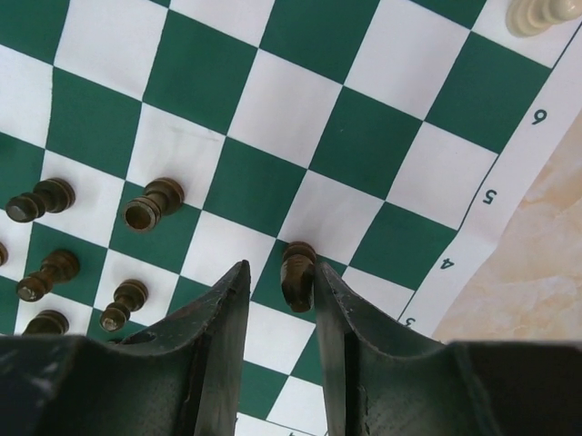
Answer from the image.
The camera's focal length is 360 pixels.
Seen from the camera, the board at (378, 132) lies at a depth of 0.15 m.
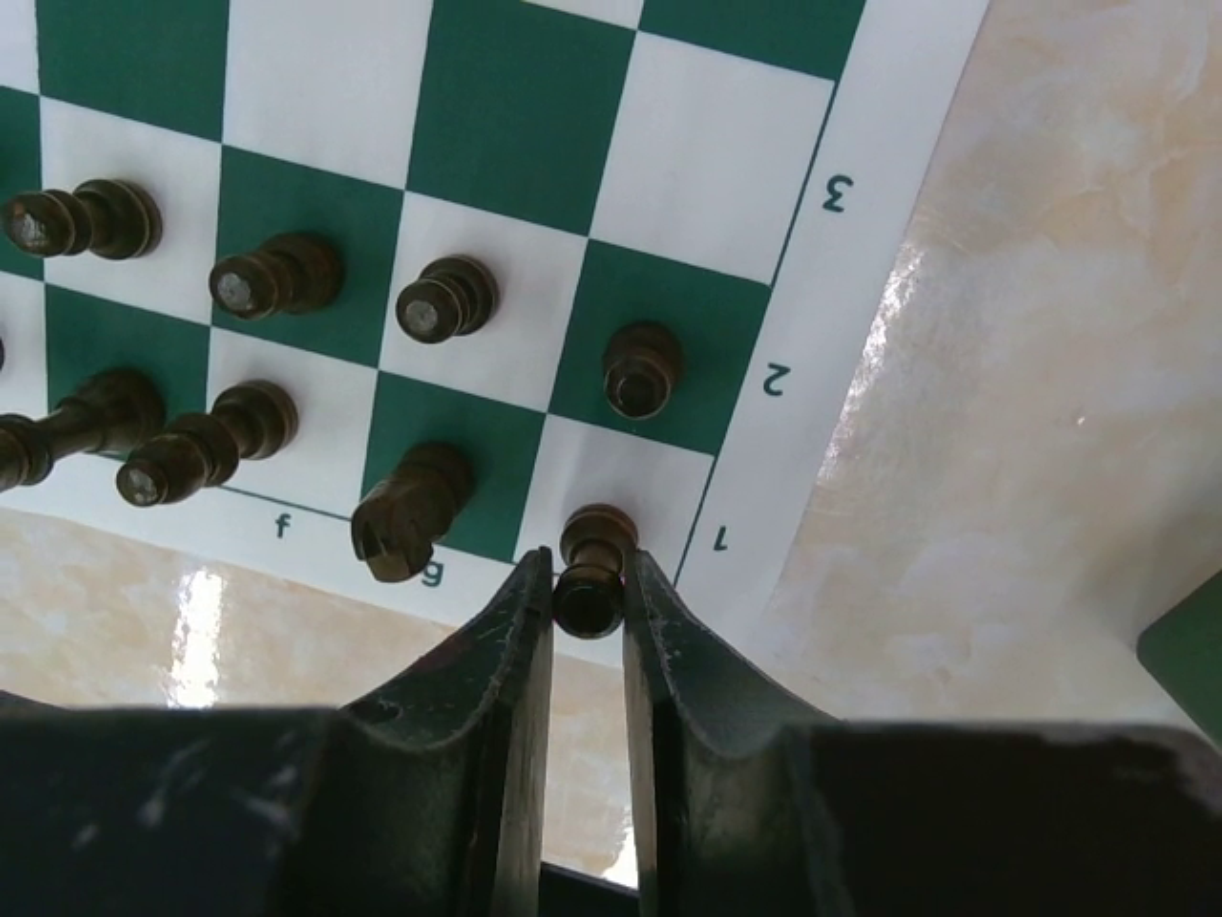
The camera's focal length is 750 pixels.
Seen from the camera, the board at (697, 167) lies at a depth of 0.14 m.
